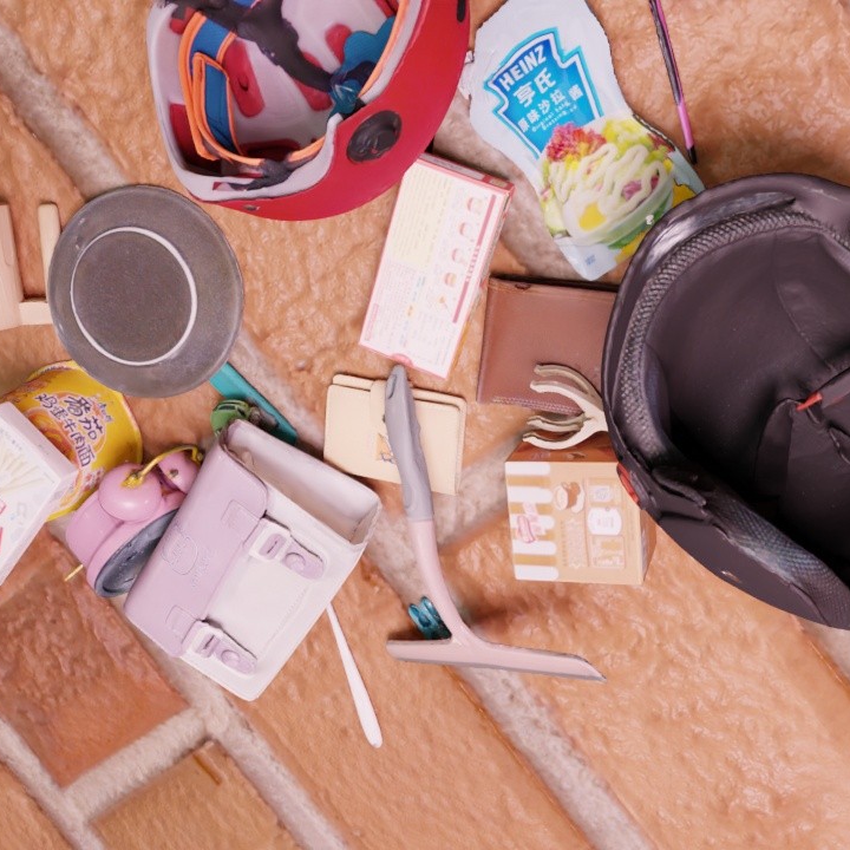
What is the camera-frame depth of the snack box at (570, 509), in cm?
79.7
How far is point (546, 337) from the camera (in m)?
0.776
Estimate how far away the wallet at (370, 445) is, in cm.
86.7
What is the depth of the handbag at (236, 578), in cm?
87.9
